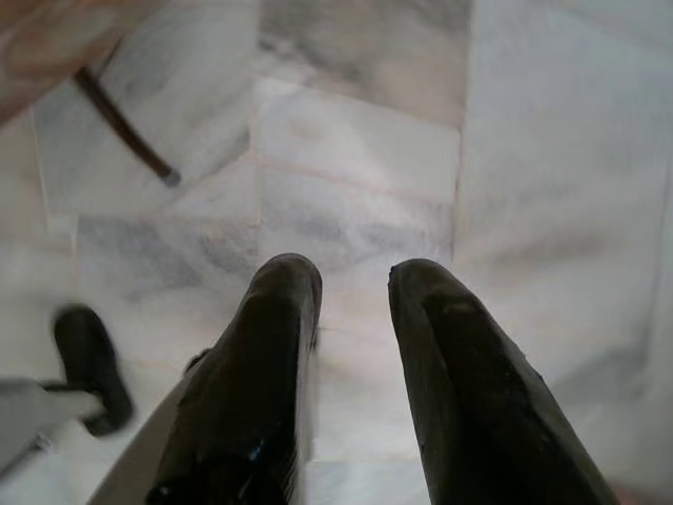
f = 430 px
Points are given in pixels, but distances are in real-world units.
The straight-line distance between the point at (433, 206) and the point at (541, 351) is 11.2 inches.
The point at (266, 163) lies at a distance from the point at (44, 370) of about 17.9 inches.
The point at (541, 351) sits 26.1 inches from the camera.
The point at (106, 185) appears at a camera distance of 24.8 inches.
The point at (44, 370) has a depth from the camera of 25.1 inches.
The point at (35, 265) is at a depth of 24.9 inches.
